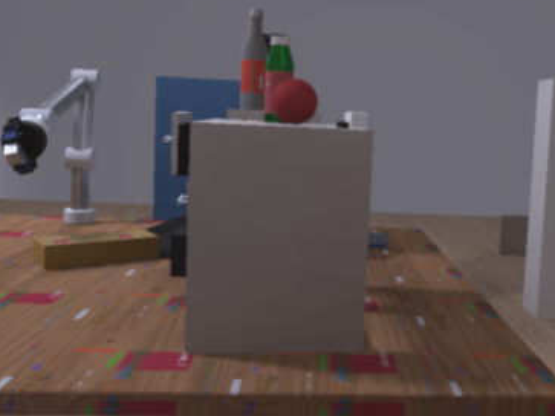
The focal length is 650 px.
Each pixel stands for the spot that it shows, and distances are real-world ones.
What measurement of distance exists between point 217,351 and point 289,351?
3.50 inches

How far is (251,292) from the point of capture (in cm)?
83.0

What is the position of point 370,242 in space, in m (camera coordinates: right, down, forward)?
(0.220, 0.082, 1.517)

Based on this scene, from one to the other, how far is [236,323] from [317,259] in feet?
0.419

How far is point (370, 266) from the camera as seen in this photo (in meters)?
1.309

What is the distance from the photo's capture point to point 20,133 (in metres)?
1.313

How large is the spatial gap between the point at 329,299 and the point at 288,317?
0.185 feet

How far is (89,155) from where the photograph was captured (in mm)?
1683

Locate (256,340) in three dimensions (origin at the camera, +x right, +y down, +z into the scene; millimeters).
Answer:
(-24, 166, 839)

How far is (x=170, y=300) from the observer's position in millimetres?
1065

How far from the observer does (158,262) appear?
1320 millimetres

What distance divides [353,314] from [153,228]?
924 mm

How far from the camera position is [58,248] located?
4.110 ft

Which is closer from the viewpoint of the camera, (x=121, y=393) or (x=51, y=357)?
(x=121, y=393)

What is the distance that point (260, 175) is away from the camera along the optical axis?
2.654 feet

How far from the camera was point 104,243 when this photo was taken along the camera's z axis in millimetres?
1295

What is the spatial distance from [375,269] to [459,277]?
0.544 ft

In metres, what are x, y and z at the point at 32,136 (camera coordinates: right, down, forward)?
(-0.476, -0.142, 1.367)

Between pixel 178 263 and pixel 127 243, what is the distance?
0.159m
